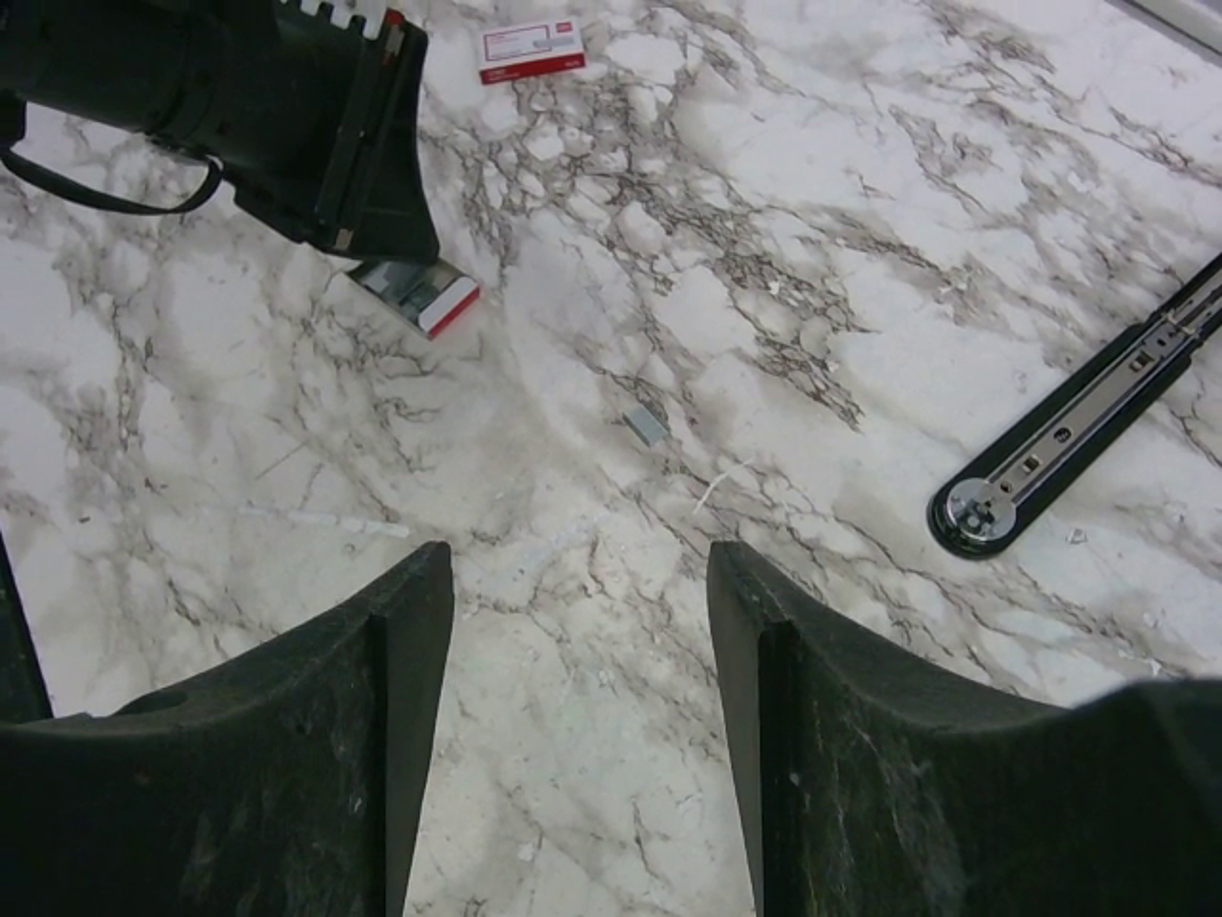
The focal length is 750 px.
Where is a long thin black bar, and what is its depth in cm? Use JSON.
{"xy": [1089, 411], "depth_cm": 32.1}
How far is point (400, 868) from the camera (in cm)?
10.8
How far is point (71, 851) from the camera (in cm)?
4.7
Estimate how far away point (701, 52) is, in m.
0.480
